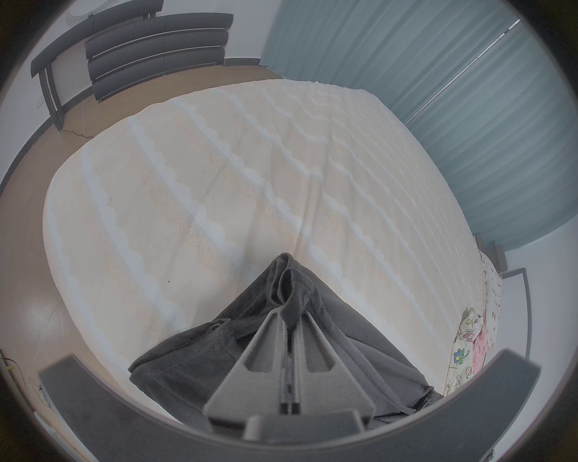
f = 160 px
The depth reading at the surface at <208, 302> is 11.7 cm.
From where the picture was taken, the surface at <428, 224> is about 33.4 cm away.
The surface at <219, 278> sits 12.8 cm from the camera.
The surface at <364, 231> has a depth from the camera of 21.4 cm.
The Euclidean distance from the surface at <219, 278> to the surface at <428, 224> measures 49.2 cm.
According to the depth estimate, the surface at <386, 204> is 26.4 cm from the camera.
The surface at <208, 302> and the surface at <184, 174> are 13.3 cm apart.
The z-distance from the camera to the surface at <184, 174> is 14.5 cm.
